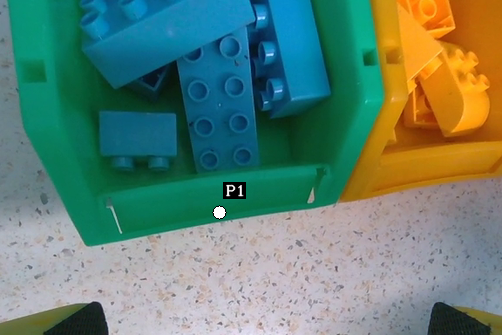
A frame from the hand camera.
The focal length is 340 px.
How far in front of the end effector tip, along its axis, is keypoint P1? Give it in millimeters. 67
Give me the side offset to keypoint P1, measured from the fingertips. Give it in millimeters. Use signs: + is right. -23
